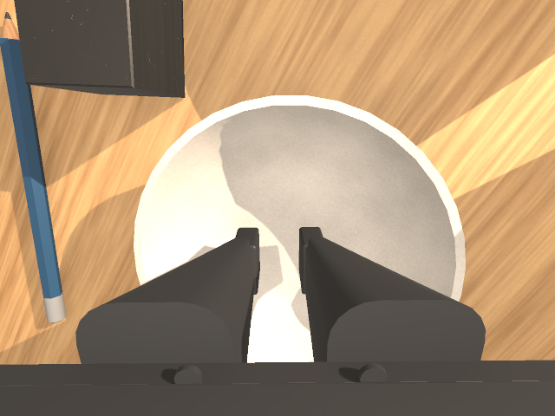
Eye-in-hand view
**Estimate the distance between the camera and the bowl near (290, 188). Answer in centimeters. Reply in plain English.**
Its depth is about 14.0 cm.

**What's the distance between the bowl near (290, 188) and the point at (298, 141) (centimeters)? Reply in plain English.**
Close to 2.3 cm.

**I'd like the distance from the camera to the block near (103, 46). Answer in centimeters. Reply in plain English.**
10.2 cm.

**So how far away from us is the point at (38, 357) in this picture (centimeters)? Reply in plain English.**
19.3 cm, roughly.

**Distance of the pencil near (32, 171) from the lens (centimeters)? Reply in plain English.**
About 15.4 cm from the camera.

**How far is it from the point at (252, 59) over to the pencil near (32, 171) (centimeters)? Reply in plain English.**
Roughly 11.6 cm in a straight line.

